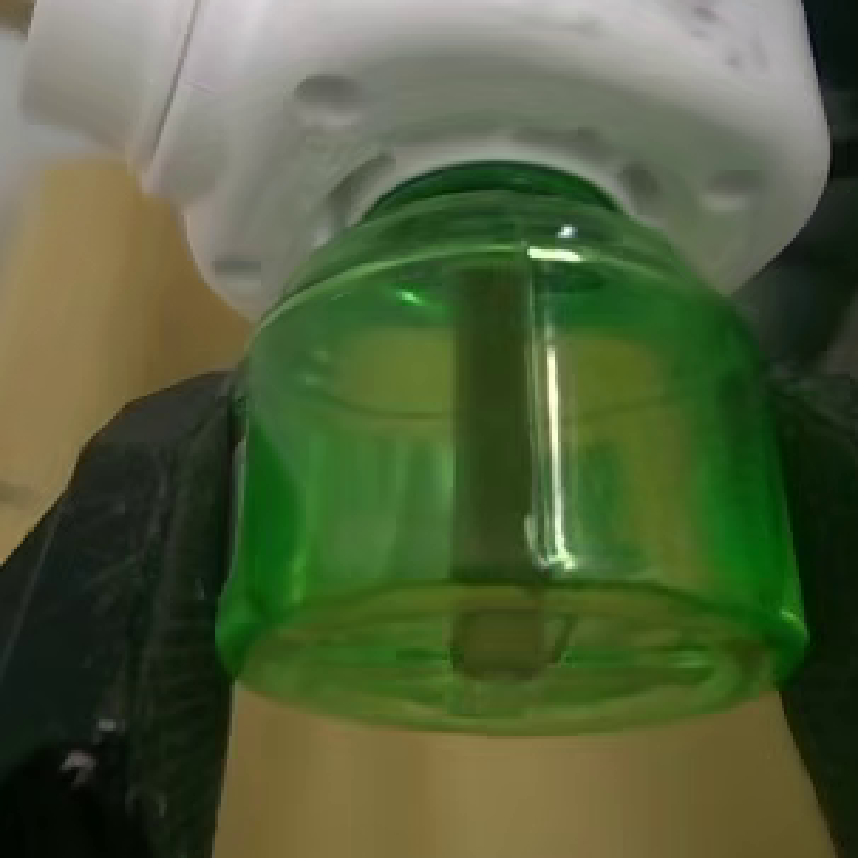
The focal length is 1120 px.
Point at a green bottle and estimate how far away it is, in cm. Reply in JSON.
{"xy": [513, 519], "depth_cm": 6.8}
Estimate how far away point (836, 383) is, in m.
0.08
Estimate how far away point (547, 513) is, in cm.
6.9
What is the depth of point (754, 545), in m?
0.07
